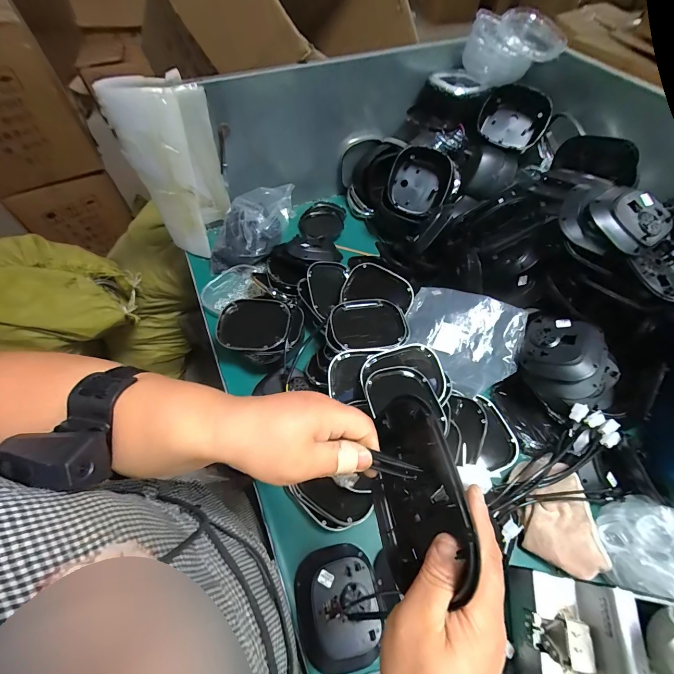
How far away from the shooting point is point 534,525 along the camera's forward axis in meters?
0.501

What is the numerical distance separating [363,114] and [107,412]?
0.904 m

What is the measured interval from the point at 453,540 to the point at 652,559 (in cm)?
47.2

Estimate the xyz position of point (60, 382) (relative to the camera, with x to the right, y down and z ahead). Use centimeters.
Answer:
(-23.6, 3.8, 27.4)

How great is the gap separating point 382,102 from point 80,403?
928 millimetres

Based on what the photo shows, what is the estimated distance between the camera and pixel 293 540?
20.86 inches

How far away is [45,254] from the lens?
116.7cm

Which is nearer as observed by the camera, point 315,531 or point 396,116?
point 315,531

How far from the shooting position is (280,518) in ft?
1.774

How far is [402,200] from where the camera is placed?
82.5cm

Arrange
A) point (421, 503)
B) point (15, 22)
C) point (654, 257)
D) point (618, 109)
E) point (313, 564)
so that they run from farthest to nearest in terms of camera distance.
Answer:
1. point (15, 22)
2. point (618, 109)
3. point (654, 257)
4. point (313, 564)
5. point (421, 503)

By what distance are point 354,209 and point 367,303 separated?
397 millimetres

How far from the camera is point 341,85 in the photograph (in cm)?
74.4

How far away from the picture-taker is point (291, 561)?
0.517 m

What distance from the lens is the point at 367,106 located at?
2.682ft

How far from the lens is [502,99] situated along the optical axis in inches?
30.05

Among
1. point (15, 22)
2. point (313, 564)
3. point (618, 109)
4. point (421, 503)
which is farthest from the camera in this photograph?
point (15, 22)

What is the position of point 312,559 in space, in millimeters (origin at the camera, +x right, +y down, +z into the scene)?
(-38, 340, 492)

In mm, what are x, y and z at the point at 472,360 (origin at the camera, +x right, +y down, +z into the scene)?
(259, 45, 613)

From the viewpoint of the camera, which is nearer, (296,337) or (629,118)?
(296,337)

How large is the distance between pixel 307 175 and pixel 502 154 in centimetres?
49.2

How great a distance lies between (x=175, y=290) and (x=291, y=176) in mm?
588

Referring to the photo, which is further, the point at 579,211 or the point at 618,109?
the point at 618,109
